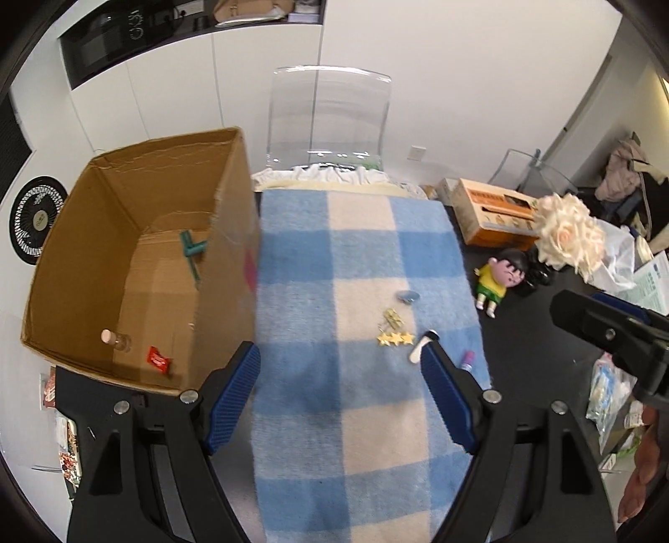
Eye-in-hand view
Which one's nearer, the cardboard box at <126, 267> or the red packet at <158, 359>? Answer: red packet
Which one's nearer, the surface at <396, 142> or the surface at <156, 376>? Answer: surface at <156, 376>
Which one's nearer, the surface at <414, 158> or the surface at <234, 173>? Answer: surface at <234, 173>
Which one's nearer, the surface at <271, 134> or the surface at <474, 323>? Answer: surface at <474, 323>
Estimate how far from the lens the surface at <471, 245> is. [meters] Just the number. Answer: 0.494
